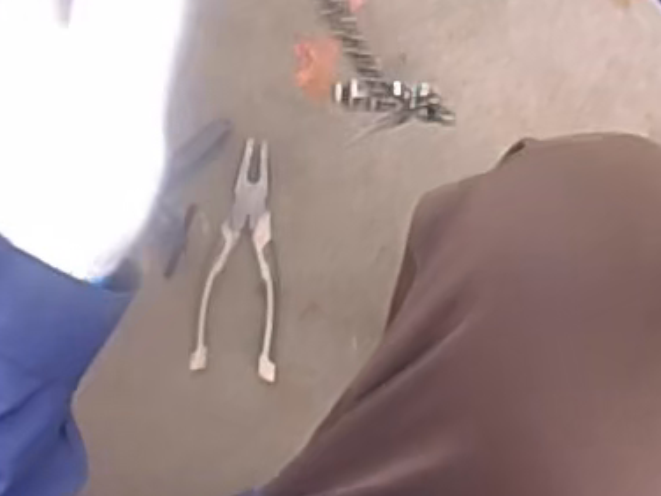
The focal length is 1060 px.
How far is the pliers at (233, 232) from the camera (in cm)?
87.8
